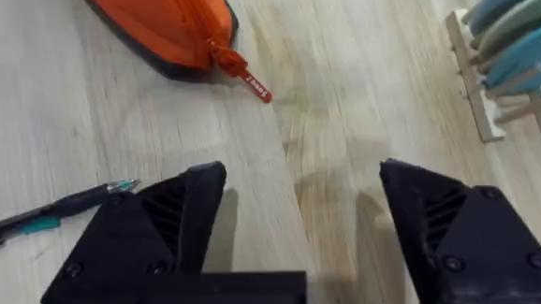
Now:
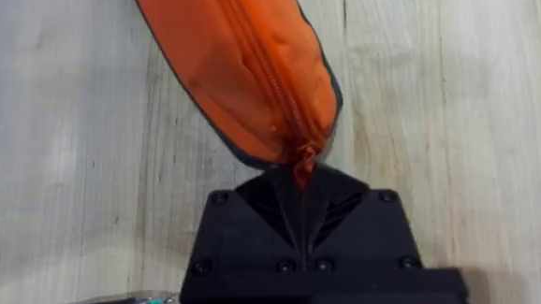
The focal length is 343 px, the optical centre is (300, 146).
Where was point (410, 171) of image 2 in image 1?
[301, 61]
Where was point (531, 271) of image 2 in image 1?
[391, 113]
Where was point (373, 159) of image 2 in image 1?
[273, 57]
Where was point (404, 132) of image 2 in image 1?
[292, 35]
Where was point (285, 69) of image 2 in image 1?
out of view
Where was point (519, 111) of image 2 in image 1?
[368, 12]
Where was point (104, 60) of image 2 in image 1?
[30, 9]
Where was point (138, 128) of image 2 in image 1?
[76, 60]
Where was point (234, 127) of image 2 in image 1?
[162, 32]
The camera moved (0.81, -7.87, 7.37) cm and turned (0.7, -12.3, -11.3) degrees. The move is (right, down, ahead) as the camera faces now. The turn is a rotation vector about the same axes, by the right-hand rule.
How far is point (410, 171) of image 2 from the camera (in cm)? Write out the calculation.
Match in image 1: (301, 61)
Lens distortion: small
Corrected for the turn = (301, 61) rotated by (-0.7, 12.3, 11.3) degrees = (392, 72)
Parallax in y = 72 - 171 = -99 px
Pixels from centre = 72 - 146 = -74 px
Depth = (focal length · move down - pixels from centre · move ahead) / parallax = (343 · (-7.87) - (-74) · 7.37) / (-99) = (-2699.41 - (-545.38)) / (-99) = -2154.03 / (-99) = 21.8 cm
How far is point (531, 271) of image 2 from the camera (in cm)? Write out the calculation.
Match in image 1: (391, 113)
Lens distortion: small
Corrected for the turn = (391, 113) rotated by (-0.7, 12.3, 11.3) degrees = (480, 142)
Parallax in y = 142 - 271 = -129 px
Pixels from centre = 142 - 146 = -4 px
Depth = (focal length · move down - pixels from centre · move ahead) / parallax = (343 · (-7.87) - (-4) · 7.37) / (-129) = (-2699.41 - (-29.48)) / (-129) = -2669.93 / (-129) = 20.7 cm
